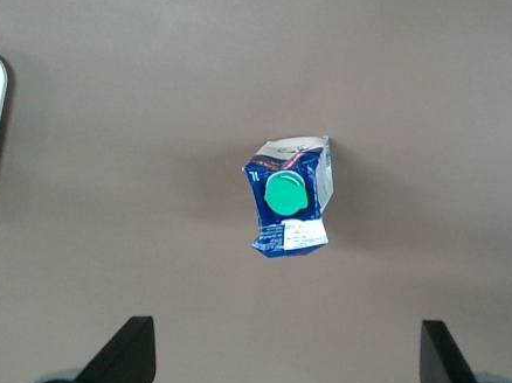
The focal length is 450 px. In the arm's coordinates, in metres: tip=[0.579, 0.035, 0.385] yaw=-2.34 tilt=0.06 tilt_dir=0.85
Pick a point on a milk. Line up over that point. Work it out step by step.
Milk: at (286, 200)
Spot straight below the gripper: (320, 213)
Offset right in the image ≈ -0.025 m
Offset up in the image ≈ 0.012 m
Image right, in the arm's axes = (cos(yaw), sin(yaw)) = (cos(-2.34), sin(-2.34)) = (-0.696, -0.718)
Image up, in the arm's axes = (-sin(yaw), cos(yaw)) = (0.718, -0.696)
Move = offset right × image right + offset up × image up = -0.025 × (-0.696, -0.718) + 0.012 × (0.718, -0.696) = (0.026, 0.010) m
New position = tip + move = (0.579, 0.035) + (0.026, 0.010) = (0.605, 0.045) m
Length of the move = √(0.026² + 0.010²) = 0.028 m
Lined up already (within 0.02 m)? 0.028 ≥ 0.02, so no
